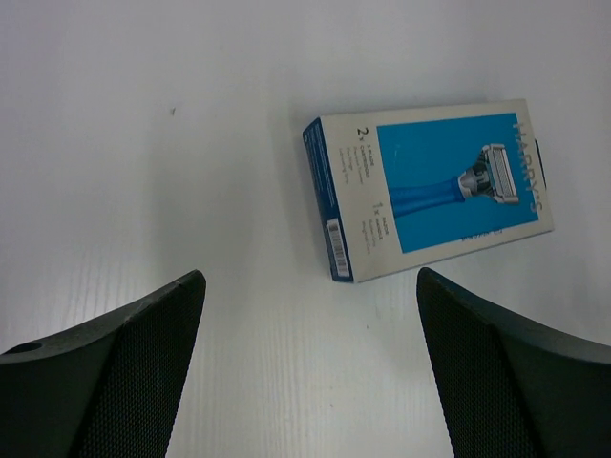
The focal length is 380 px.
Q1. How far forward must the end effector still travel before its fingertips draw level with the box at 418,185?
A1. ~11.2 centimeters

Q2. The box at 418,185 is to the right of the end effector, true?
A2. yes

